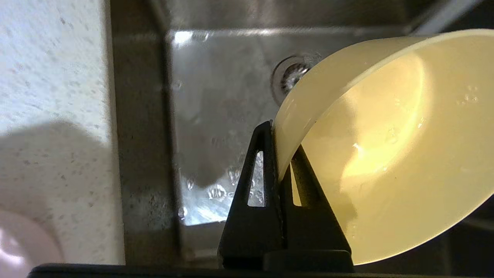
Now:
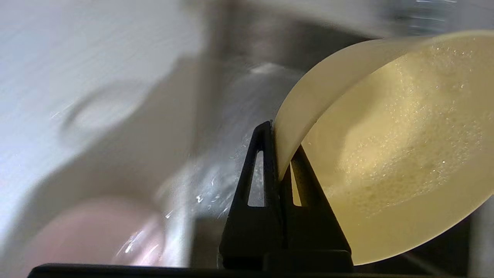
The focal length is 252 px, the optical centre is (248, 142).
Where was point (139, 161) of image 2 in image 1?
[1, 148]
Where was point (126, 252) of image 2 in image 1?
out of view
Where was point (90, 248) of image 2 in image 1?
out of view
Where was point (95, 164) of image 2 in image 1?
out of view
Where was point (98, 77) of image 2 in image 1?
out of view
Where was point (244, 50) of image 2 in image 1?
out of view
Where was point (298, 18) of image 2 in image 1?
out of view
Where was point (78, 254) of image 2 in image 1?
out of view
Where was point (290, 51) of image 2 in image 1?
out of view
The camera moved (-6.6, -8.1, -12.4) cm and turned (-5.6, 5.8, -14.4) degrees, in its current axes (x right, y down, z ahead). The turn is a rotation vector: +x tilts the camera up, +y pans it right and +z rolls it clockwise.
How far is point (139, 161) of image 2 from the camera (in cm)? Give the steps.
Match in image 1: (1, 148)
Lens distortion: small
With the camera's turn undone = (1, 148) rotated by (5.6, -5.8, 14.4) degrees = (-48, 49)
Parallax in x = -48 - 139 = -187 px
Pixels from centre = -48 - 248 = -296 px
Depth = (focal length · move right - pixels from centre · move ahead) / parallax = (252 · (-6.6) - (-296) · (-12.4)) / (-187) = (-1663.2 - 3670.4) / (-187) = -5333.6 / (-187) = 28.5 cm
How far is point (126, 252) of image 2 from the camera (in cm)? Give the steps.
Match in image 1: out of view, so can't triangulate
Depth ≈ 27.9 cm
